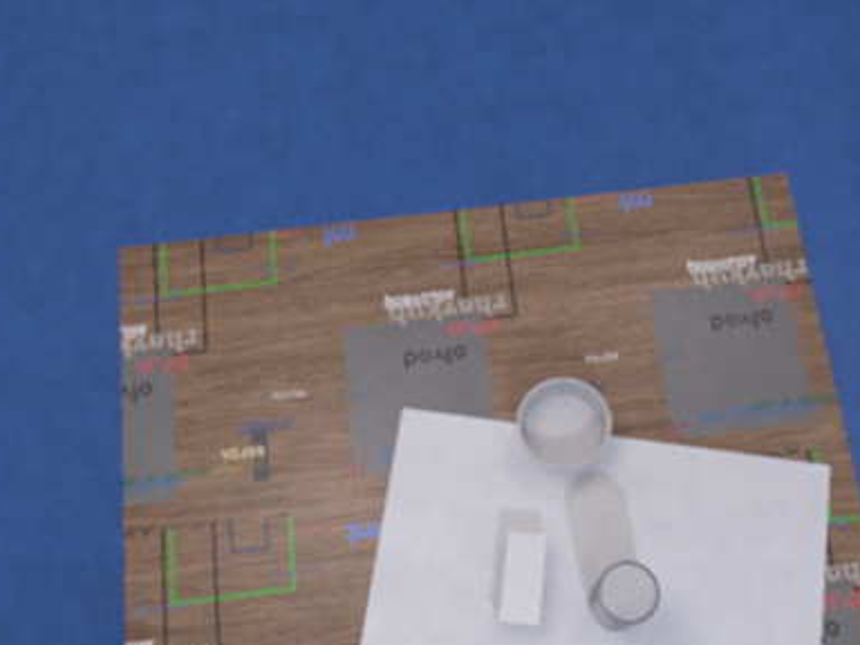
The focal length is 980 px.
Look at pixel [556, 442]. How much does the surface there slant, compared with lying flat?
0 deg

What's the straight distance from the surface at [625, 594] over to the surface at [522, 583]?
5.5 inches

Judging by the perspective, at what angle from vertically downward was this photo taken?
22 deg

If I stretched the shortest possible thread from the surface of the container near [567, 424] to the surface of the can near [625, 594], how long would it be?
4.9 inches

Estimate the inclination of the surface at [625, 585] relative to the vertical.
90 deg

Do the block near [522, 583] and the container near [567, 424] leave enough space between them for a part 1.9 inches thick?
yes

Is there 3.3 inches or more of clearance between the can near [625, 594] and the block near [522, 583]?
no

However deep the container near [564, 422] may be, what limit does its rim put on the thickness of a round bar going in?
4.1 inches

